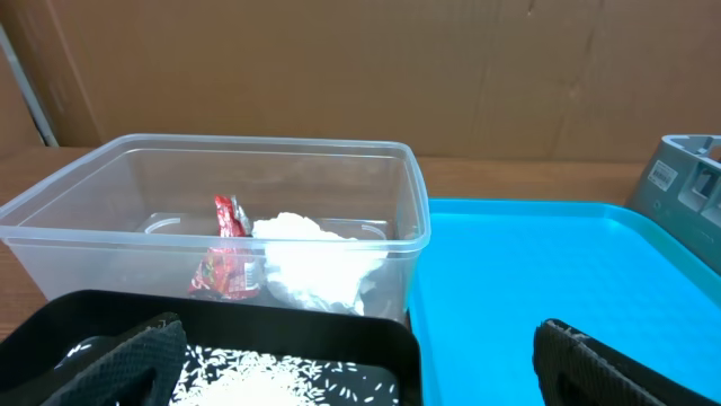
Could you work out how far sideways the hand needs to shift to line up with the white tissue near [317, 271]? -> Left by 1.2 in
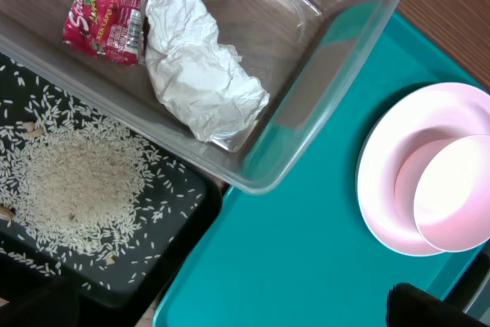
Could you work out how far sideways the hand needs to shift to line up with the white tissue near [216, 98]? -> Left by 0.5 in
